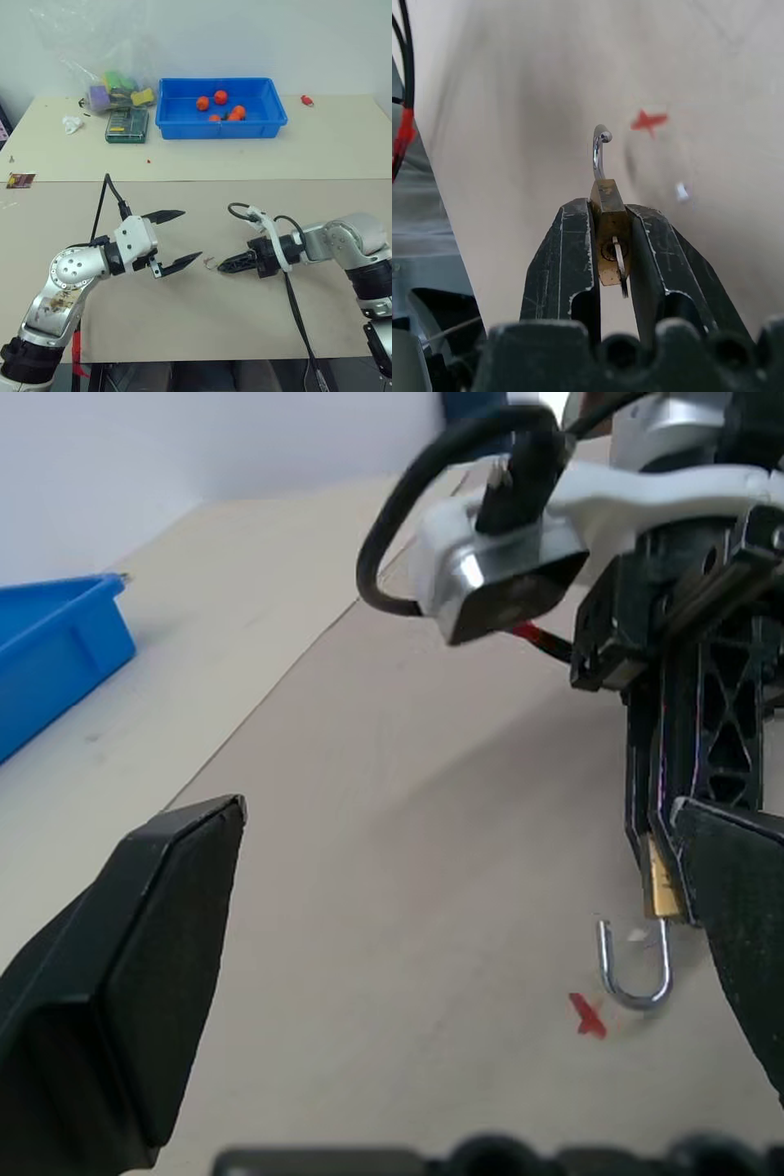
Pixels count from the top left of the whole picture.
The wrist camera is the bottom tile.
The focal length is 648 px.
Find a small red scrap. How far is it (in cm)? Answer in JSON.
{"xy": [588, 1016], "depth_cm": 17.2}
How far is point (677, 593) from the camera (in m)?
0.17
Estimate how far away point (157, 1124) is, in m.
0.07
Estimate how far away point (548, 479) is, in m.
0.14
